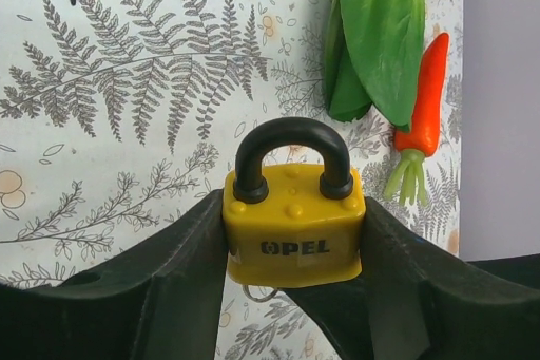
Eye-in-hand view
Reading the photo row by row from the bottom, which of the toy carrot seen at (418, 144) or the padlock would you reach first?
Answer: the padlock
Of right or left, which half of the picture lacks the toy carrot?
Answer: left
Scanning upward from the bottom edge of the image, which of the toy carrot or the padlock do you hit last?
Answer: the toy carrot
If someone looks at a mirrored copy of this photo, which side, right or left, should they search for the toy carrot?
Answer: left
